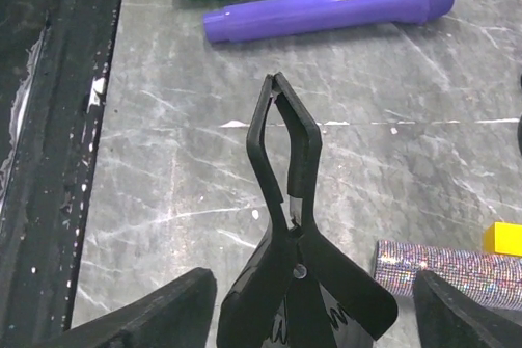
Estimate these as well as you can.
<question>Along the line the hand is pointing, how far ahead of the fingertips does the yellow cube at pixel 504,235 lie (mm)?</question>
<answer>I'd say 132 mm.</answer>
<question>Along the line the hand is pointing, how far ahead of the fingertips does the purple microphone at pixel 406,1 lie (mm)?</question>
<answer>I'd say 339 mm.</answer>
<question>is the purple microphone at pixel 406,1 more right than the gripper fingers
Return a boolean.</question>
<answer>True</answer>
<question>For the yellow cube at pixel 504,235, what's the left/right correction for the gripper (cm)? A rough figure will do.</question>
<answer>For the yellow cube at pixel 504,235: 14 cm right.</answer>
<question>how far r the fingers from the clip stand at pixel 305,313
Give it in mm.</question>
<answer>The clip stand at pixel 305,313 is 23 mm away.</answer>
